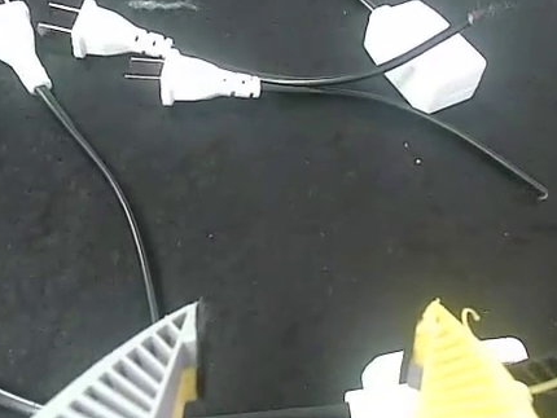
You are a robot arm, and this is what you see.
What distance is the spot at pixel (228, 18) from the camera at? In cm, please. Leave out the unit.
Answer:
26.8
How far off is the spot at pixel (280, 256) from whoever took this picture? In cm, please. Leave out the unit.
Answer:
20.7
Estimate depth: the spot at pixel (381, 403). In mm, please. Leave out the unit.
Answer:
171
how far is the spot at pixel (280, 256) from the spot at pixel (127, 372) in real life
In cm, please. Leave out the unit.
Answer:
11.4
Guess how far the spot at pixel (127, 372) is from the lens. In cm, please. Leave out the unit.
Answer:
9.6
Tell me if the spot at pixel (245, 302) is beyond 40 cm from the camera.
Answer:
no
